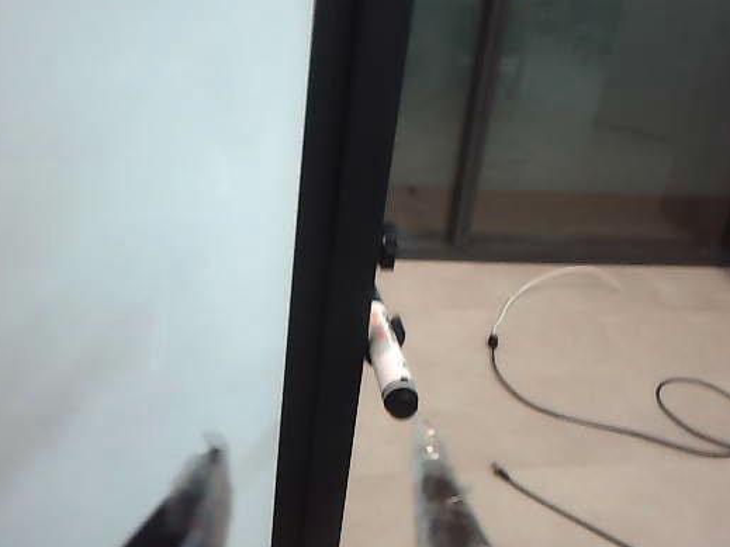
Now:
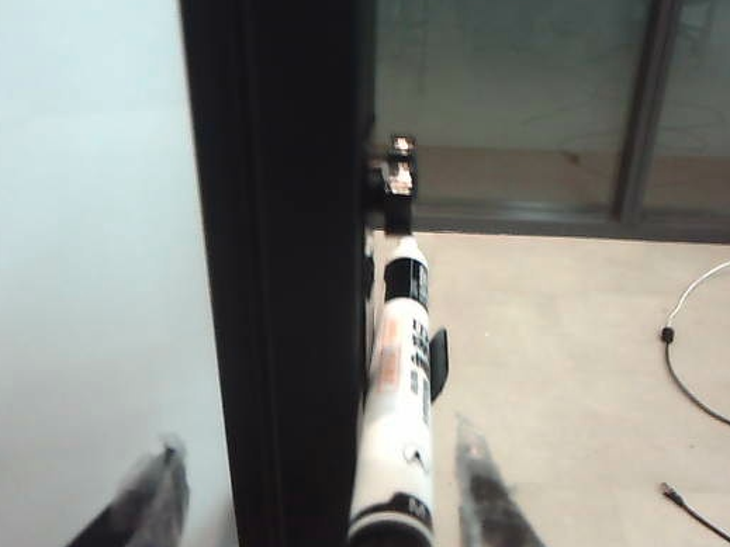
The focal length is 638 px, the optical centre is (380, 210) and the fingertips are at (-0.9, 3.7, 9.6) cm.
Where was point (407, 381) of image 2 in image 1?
[389, 336]
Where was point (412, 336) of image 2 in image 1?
[385, 318]
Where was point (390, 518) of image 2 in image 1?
[401, 386]
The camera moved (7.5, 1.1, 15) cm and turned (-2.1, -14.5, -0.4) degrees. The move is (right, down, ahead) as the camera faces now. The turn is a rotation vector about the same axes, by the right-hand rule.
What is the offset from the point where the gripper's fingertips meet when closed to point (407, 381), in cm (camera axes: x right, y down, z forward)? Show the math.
Same point in image 1: (389, 336)
Lens distortion: small
With the camera's turn undone = (389, 336) rotated by (2.1, 14.5, 0.4) degrees = (553, 317)
Shift in x = 553 - 407 = 146 px
Pixels from centre = 553 - 380 = 173 px
Depth = (focal length · move right - pixels from centre · move ahead) / shift = (638 · 7.5 - 173 · 15) / 146 = (4785 - 2595) / 146 = 2190 / 146 = 15.0 cm
Right of the camera = (x - centre x) · depth / focal length = (407 - 380) · 15.0 / 638 = 0.6 cm
Down from the camera = (y - centre y) · depth / focal length = (381 - 210) · 15.0 / 638 = 4.0 cm
From the fingertips = (right, down, depth) - fingertips = (0.6, 4.0, 15.0) - (-0.9, 3.7, 9.6) = (1.5, 0.3, 5.4) cm
Between the fingers? no
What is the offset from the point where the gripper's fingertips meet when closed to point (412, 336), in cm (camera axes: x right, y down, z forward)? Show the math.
Same point in image 1: (385, 318)
Lens distortion: small
With the camera's turn undone = (385, 318) rotated by (2.1, 14.5, 0.4) degrees = (549, 298)
Shift in x = 549 - 412 = 137 px
Pixels from centre = 549 - 380 = 169 px
Depth = (focal length · move right - pixels from centre · move ahead) / shift = (638 · 7.5 - 169 · 15) / 137 = (4785 - 2535) / 137 = 2250 / 137 = 16.4 cm
Right of the camera = (x - centre x) · depth / focal length = (412 - 380) · 16.4 / 638 = 0.8 cm
Down from the camera = (y - centre y) · depth / focal length = (336 - 210) · 16.4 / 638 = 3.2 cm
From the fingertips = (right, down, depth) - fingertips = (0.8, 3.2, 16.4) - (-0.9, 3.7, 9.6) = (1.7, -0.5, 6.8) cm
Between the fingers? no
